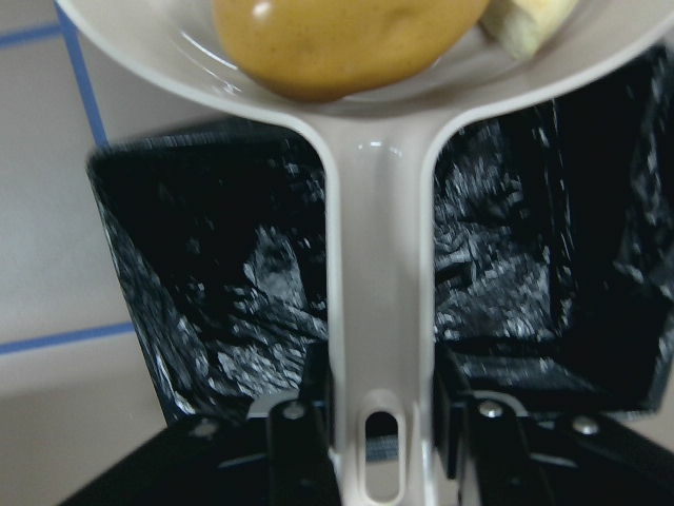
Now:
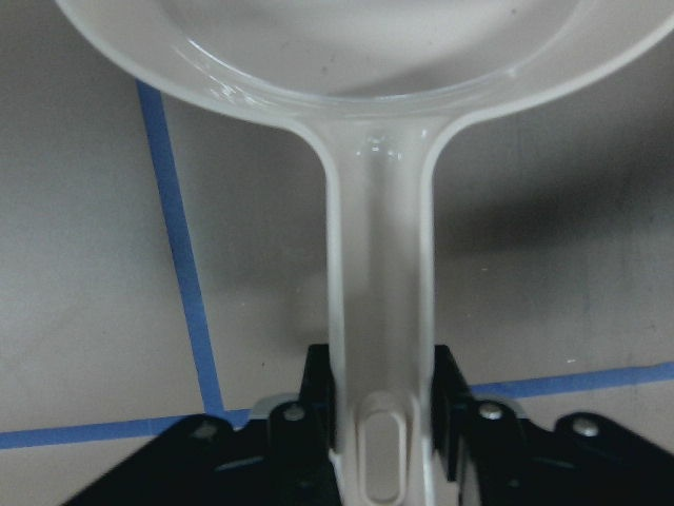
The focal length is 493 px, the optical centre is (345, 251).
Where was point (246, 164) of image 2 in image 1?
out of view
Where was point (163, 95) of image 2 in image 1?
out of view
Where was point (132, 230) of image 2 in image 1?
out of view
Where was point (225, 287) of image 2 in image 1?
out of view
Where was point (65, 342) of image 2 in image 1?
out of view
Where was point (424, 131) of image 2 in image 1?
moved
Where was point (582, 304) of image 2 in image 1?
out of view
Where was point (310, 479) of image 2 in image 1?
on the gripper
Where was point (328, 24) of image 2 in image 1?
out of view
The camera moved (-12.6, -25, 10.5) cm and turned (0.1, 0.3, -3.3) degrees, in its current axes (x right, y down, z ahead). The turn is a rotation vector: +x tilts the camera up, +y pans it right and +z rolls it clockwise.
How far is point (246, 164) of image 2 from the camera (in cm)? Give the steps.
In image 1: out of view, so can't triangulate
Estimated depth ~ 22.1 cm
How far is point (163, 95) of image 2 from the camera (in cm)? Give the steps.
In image 1: out of view, so can't triangulate
Estimated depth ~ 21.5 cm
